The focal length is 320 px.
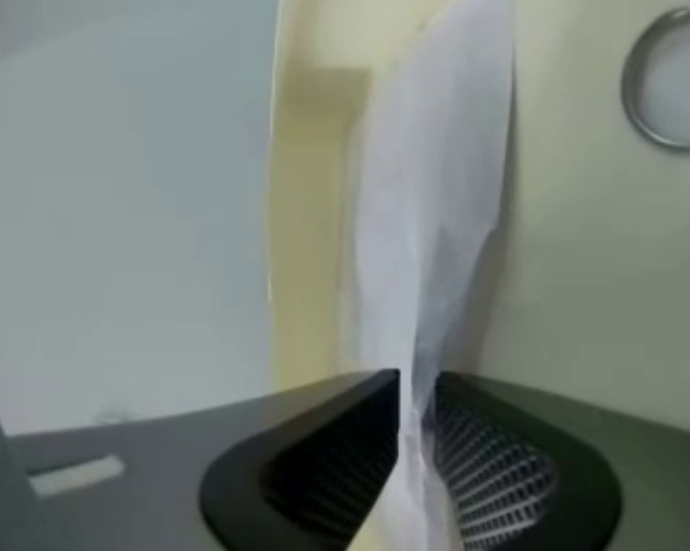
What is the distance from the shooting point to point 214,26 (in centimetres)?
88.1

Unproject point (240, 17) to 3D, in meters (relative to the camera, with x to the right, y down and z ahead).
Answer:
(-0.419, -0.879, 0.904)

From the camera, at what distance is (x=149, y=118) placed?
832mm

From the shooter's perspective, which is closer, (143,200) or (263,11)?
(143,200)

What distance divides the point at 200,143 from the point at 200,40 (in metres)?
0.38

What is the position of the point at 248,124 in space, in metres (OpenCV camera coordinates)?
(-0.312, -0.451, 0.912)

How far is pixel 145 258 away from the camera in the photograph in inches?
32.64

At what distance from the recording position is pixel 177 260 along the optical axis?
0.85 meters

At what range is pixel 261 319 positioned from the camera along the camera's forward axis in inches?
35.69

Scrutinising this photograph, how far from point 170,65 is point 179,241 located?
56.2 cm

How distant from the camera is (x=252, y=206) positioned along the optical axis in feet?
2.99

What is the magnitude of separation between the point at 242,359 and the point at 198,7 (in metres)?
1.17

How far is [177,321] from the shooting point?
2.780 feet

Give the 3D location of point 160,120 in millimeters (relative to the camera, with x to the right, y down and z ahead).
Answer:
(-568, -431, 840)

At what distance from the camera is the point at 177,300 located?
0.85m

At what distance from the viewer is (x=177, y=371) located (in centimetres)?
84.1

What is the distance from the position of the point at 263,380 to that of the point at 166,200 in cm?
56.0

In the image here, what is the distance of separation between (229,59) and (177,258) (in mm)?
652

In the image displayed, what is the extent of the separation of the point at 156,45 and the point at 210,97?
28.7cm
